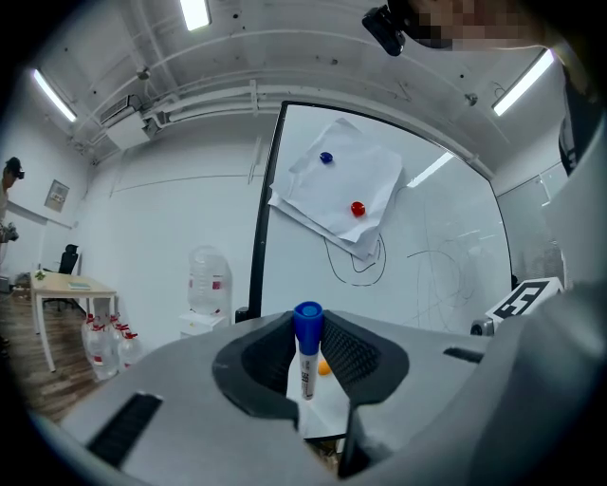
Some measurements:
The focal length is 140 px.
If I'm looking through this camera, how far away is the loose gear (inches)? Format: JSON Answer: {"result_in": null}
